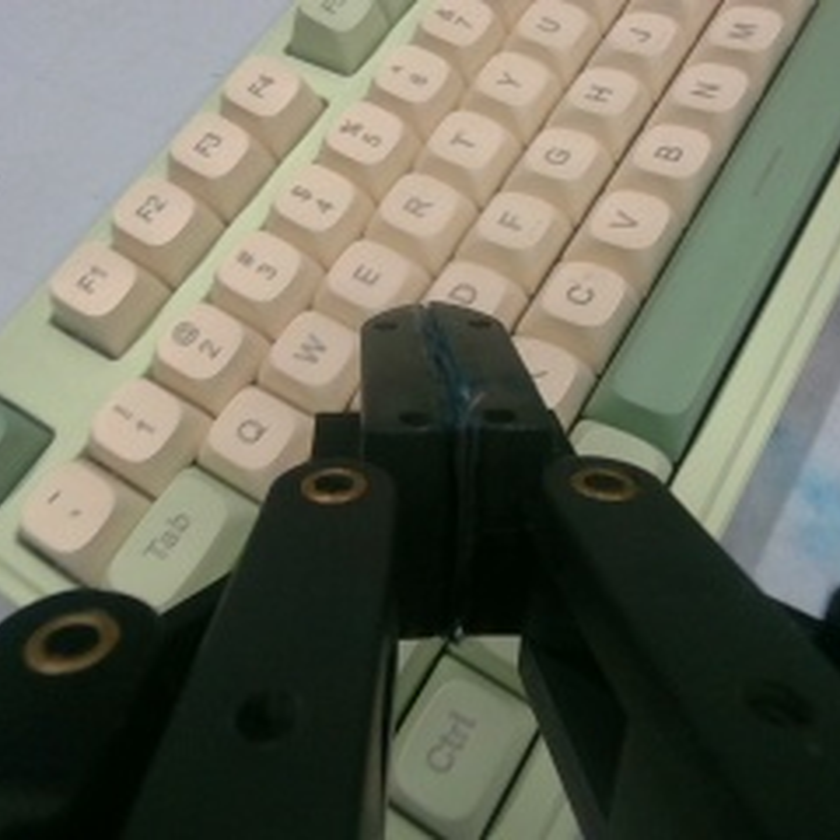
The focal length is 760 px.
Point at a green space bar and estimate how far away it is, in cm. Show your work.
Position in the image: (656, 393)
Endpoints: (711, 189), (795, 233)
Span in pixels = sqrt((795 - 711)^2 + (233 - 189)^2) = 95 px
Physical span: about 1.7 cm
Distance from the camera = focal length * physical span / span in pixels = 760 * 1.7 / 95 = 13.6 cm
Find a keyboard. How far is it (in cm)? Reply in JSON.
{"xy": [589, 166], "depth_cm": 15.1}
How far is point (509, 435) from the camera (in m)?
0.083
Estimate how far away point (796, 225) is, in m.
0.145
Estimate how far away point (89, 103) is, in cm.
23.5
